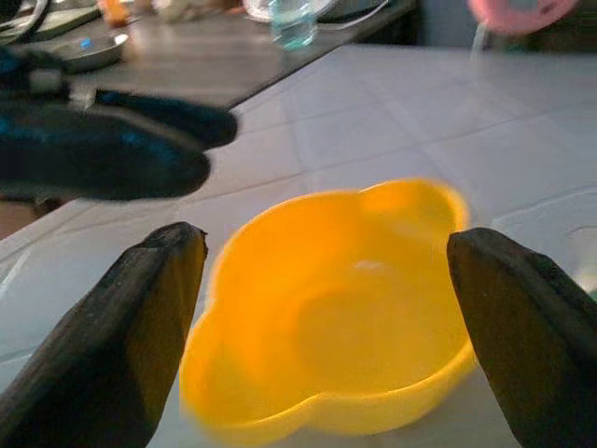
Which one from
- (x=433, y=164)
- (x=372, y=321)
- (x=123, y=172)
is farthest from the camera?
(x=433, y=164)

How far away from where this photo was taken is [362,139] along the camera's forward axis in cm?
35.2

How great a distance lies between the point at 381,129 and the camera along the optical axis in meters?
0.365

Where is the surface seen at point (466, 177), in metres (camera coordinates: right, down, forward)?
(0.127, -0.031, 0.285)

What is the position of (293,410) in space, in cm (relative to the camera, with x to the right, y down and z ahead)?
(-0.1, 5.7, 11.3)

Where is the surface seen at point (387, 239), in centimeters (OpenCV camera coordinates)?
(4.5, 1.0, 19.2)

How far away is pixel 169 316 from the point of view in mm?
74

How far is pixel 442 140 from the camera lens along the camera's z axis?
0.333m

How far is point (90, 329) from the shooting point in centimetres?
5.8

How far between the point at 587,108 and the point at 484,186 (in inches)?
6.69

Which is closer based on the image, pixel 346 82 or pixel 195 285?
pixel 195 285

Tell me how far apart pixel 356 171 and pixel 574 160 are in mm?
165

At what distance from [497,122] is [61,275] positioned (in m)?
0.376

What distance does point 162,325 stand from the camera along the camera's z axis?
0.233 feet

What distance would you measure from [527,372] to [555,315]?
1.4 cm

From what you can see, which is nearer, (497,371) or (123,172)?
(497,371)

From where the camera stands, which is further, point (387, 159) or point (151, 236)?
point (387, 159)

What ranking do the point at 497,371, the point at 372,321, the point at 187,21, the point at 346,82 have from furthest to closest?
1. the point at 187,21
2. the point at 346,82
3. the point at 372,321
4. the point at 497,371

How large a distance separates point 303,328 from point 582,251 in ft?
0.547

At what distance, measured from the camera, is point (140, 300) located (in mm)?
64

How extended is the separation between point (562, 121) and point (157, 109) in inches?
13.43

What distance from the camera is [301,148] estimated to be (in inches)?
13.77

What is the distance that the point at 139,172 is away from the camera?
0.110 metres
